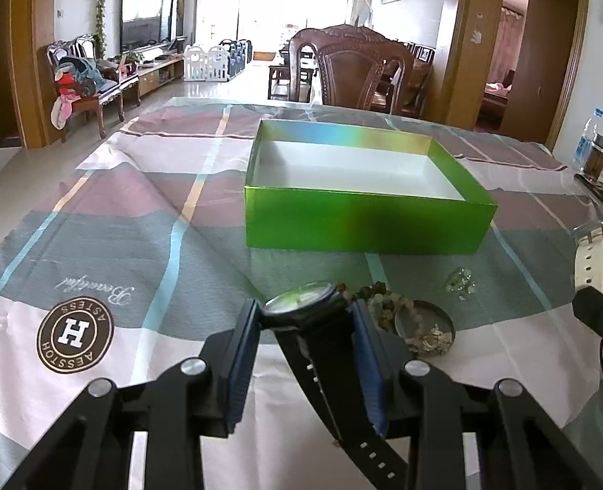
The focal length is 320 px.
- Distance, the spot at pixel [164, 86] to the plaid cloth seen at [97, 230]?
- approximately 4641 mm
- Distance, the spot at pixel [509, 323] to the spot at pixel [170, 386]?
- approximately 321 mm
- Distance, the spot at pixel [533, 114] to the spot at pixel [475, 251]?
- approximately 3168 mm
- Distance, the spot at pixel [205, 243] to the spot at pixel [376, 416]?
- approximately 277 mm
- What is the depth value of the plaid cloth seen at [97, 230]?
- approximately 318 mm
